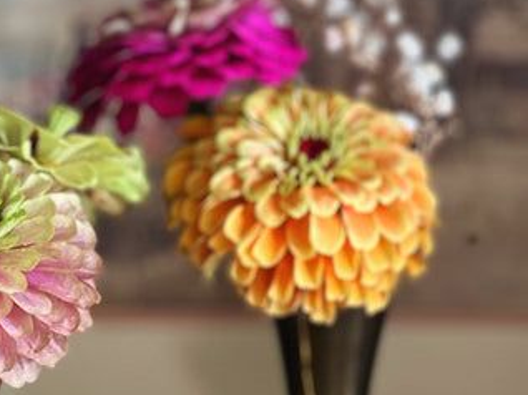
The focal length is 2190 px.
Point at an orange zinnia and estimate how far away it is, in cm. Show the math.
Position in the image: (303, 199)
Opposite edges: (170, 160), (432, 243)
Apparent size = √((432 - 170)² + (243 - 160)²) = 275 px
True size ≈ 7.6 cm
Depth = focal length × true size / apparent size = 2190 × 7.6 / 275 = 60.5 cm
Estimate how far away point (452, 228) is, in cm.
75.3
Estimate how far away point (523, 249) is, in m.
0.754
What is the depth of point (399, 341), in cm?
75.5
